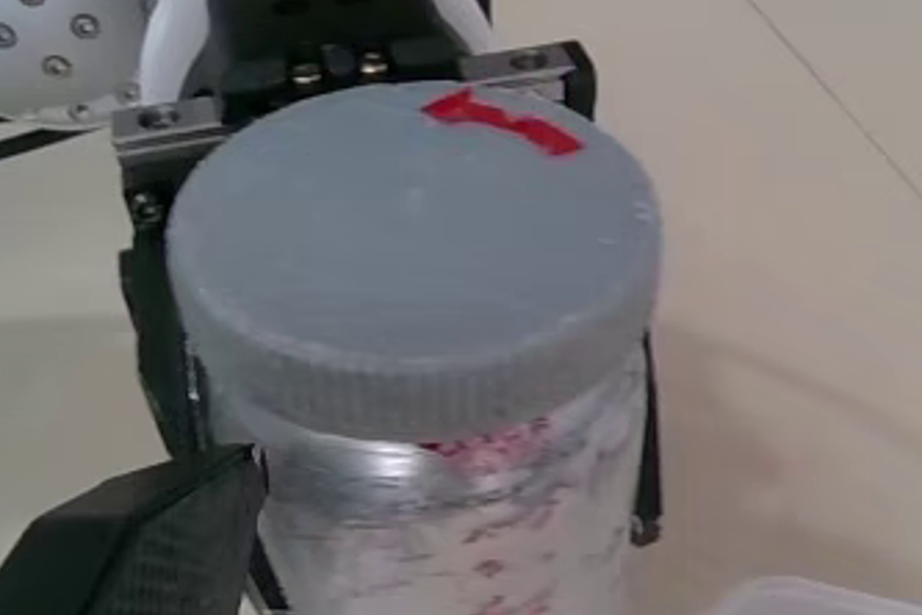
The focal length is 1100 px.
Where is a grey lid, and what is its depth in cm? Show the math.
Pixel: (394, 272)
Opposite edges: (170, 261), (657, 261)
Span in pixels = 657 - 170 = 487 px
Physical span ≈ 4.5 cm
Distance = focal length * physical span / span in pixels = 1100 * 4.5 / 487 = 10.2 cm
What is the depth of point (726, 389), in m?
0.34
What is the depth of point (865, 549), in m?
0.29
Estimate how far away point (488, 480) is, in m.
0.10
